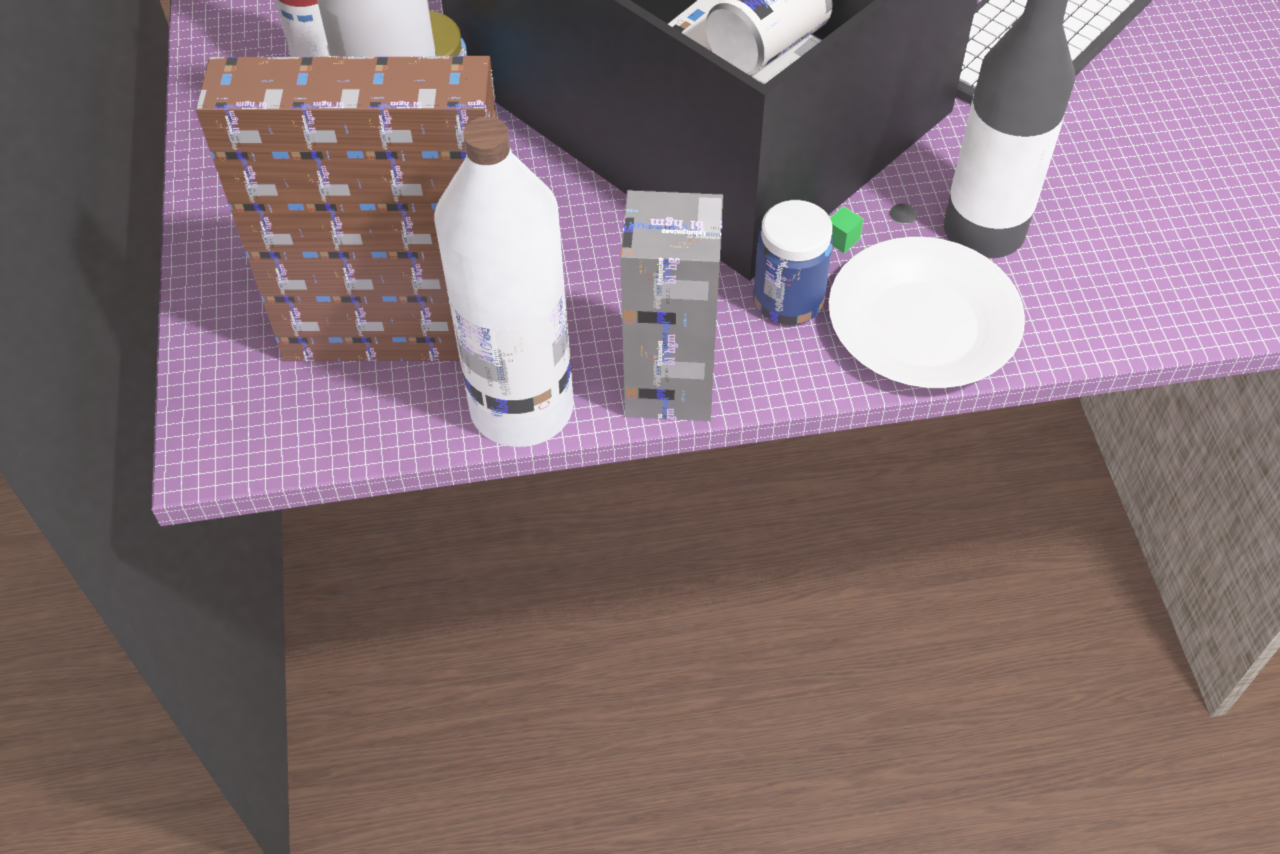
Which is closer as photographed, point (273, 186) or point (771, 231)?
point (273, 186)

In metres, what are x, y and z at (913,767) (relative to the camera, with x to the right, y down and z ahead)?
(0.364, 0.453, 1.910)

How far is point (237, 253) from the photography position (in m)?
1.312

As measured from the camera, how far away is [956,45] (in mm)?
1323

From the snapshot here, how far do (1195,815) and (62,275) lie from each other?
151.5 cm

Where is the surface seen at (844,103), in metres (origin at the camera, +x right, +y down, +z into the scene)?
(0.174, -0.275, 1.220)

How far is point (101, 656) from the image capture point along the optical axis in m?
2.013

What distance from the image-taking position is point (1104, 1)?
1475 mm

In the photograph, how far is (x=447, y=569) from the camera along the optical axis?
208.6 cm

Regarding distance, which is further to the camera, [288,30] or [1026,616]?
[1026,616]

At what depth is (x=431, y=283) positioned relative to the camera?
1.155 m

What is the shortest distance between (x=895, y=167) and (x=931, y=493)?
2.889ft

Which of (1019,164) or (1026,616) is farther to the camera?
(1026,616)

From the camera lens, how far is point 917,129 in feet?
4.497

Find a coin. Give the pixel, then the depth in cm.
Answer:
(903,214), 133.0 cm

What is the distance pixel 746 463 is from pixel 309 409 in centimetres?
107.1

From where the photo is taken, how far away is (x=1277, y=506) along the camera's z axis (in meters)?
1.698

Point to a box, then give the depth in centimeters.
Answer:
(345, 193), 107.0 centimeters

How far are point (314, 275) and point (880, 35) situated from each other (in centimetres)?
50.6
